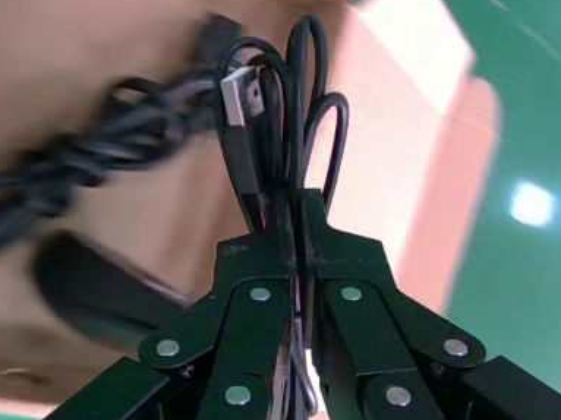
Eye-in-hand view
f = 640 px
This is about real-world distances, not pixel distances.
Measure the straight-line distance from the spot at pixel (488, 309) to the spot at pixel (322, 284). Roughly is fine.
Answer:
approximately 19 in
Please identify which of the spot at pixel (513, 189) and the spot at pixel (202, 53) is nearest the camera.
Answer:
the spot at pixel (202, 53)
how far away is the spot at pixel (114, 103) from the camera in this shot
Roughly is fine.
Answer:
approximately 12 in
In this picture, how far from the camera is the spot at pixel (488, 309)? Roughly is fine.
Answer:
approximately 22 in
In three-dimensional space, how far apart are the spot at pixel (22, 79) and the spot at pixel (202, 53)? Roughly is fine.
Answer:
approximately 4 in
